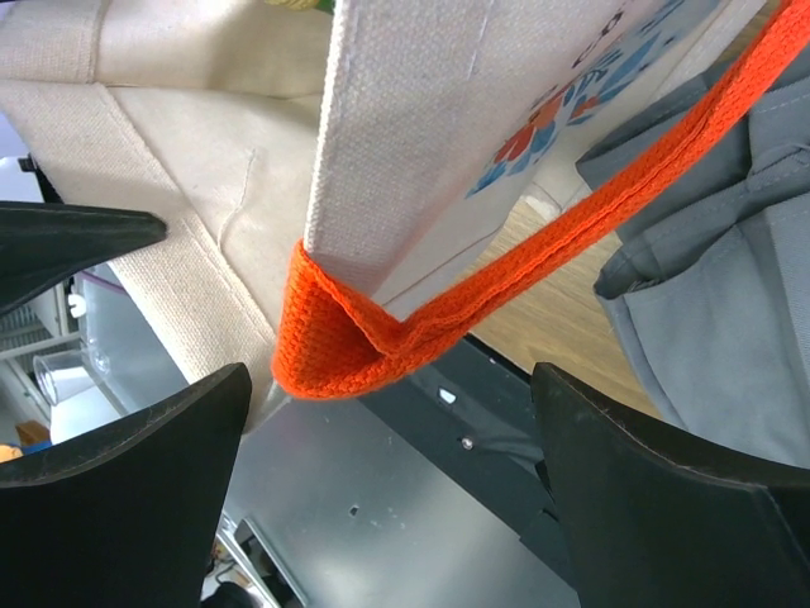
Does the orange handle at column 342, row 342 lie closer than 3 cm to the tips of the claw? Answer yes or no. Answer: No
